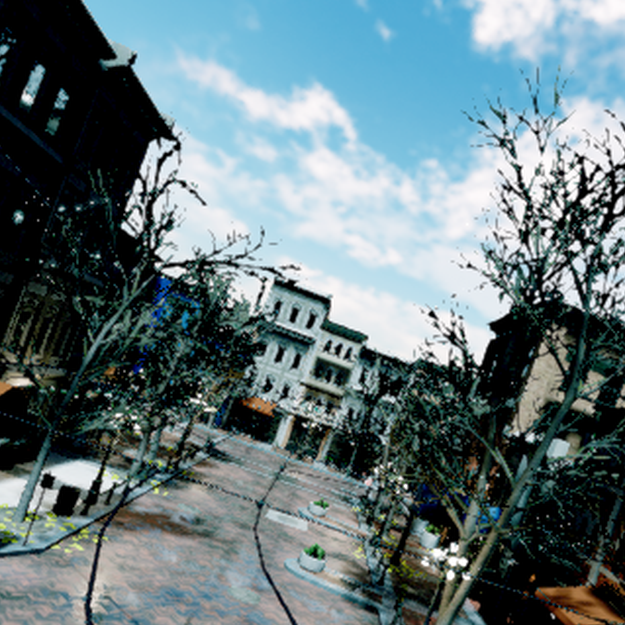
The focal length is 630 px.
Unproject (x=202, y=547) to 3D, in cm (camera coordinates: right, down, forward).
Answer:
(-375, 832, 2141)

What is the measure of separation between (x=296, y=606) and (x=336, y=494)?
23442 millimetres

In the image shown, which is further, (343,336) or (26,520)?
(343,336)

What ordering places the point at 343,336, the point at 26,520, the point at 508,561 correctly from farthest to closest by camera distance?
1. the point at 343,336
2. the point at 508,561
3. the point at 26,520

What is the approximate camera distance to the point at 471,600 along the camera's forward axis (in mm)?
25267

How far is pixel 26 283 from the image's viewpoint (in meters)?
21.3

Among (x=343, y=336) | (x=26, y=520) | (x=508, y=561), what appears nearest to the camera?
(x=26, y=520)

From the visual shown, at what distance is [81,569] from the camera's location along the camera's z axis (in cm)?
1651

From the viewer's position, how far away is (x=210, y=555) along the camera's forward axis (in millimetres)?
20839

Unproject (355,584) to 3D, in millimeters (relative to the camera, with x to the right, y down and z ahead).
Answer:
(1653, 10323, 22270)

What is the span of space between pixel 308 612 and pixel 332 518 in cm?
1462

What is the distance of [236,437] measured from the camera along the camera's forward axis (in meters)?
52.4

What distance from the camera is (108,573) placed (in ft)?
55.1

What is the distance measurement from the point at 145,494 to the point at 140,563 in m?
7.98

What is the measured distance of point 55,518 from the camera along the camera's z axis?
19.4 meters

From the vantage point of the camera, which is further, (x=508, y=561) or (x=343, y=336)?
(x=343, y=336)

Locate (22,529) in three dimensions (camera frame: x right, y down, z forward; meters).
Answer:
(-7.90, 6.14, 17.56)

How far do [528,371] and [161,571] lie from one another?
18.6 m

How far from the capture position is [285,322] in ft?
187

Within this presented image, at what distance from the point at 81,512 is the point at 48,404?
6.50 m

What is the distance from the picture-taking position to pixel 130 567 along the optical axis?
1766cm

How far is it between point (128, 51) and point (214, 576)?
16711 millimetres
